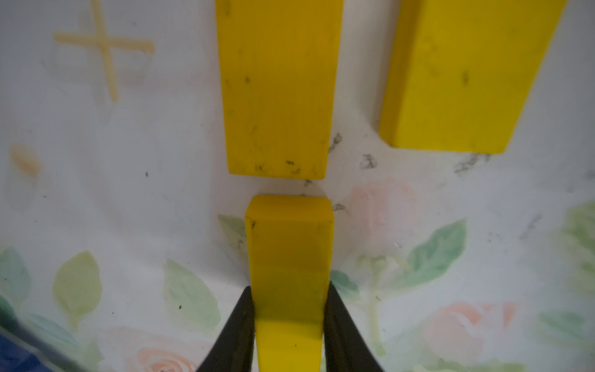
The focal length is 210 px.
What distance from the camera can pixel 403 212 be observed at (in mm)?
79

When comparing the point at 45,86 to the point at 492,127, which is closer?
the point at 492,127

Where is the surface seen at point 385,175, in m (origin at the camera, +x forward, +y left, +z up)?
(0.074, -0.034, 0.001)

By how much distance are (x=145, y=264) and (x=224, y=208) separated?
0.179ft

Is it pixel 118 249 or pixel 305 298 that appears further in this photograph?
pixel 118 249

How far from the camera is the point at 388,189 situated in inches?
3.00

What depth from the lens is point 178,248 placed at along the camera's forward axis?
9.6 centimetres

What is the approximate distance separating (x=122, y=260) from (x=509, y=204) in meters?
0.166

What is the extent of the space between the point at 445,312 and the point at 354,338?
0.204 ft

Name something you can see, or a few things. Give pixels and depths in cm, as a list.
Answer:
- stem block (276,87): 5.3 cm

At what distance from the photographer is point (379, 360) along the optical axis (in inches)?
4.46

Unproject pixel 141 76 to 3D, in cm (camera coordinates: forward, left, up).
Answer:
(6.9, 5.0, 3.2)

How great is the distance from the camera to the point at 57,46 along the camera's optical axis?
0.068m

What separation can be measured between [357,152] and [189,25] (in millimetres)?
64

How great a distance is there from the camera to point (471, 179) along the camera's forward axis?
0.072 m

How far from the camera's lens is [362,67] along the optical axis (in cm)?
6.1

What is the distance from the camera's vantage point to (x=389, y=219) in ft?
0.264
